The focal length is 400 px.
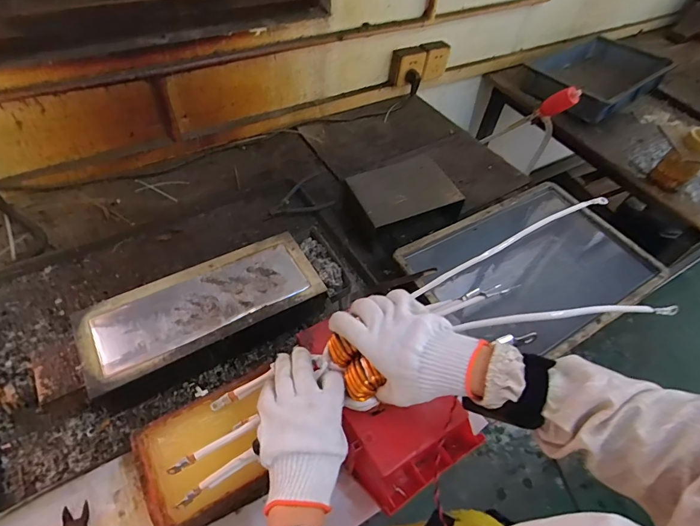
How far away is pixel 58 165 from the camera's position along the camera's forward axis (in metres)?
0.843

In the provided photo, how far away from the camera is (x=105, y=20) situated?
2.326 ft

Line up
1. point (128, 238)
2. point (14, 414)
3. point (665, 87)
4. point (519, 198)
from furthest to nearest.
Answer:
1. point (665, 87)
2. point (519, 198)
3. point (128, 238)
4. point (14, 414)

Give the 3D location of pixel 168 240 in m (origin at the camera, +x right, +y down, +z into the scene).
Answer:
(-0.347, -0.042, 0.761)

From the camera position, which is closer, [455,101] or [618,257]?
[618,257]

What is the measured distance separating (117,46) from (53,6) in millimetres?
103

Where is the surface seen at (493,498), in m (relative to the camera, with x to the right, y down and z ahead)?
(0.475, 0.782, 1.316)

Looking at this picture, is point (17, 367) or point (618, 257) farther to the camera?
point (618, 257)

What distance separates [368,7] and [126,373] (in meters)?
0.945

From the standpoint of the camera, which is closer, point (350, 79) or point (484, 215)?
point (484, 215)

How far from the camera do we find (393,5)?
0.985 metres

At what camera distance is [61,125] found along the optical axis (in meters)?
0.798

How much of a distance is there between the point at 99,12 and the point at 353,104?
618 millimetres

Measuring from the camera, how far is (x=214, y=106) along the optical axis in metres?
0.925

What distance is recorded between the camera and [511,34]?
1.310 meters

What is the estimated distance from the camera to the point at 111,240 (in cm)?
75.9

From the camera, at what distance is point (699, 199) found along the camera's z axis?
1.038 meters

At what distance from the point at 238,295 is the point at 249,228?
0.758ft

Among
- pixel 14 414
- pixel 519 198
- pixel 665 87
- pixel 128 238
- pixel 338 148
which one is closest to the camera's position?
pixel 14 414

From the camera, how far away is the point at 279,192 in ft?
2.774

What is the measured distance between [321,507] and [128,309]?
1.299 ft

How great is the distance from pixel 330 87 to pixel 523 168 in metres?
0.760

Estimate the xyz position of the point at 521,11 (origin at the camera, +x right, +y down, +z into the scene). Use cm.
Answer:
(54.5, -79.4, 125.1)
